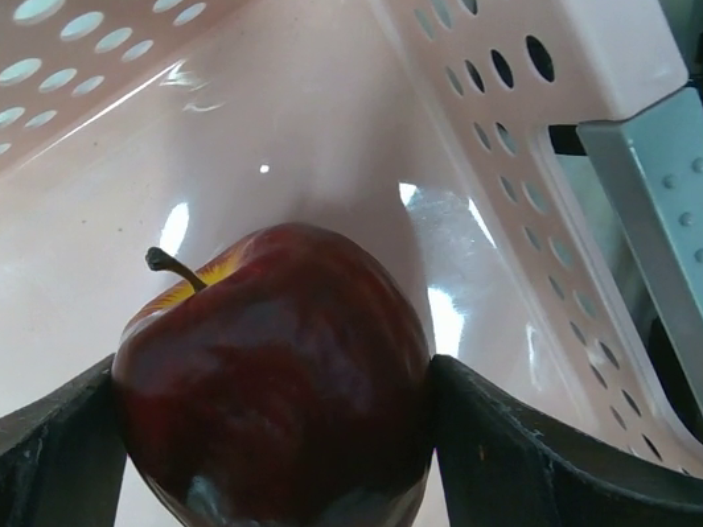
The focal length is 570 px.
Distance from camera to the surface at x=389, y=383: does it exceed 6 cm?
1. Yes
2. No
1
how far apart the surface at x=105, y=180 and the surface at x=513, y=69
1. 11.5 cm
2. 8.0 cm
1
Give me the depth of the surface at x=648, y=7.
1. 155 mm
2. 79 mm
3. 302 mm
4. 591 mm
2
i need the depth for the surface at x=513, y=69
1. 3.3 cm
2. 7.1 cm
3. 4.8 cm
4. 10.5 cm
4
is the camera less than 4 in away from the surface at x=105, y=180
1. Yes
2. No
2
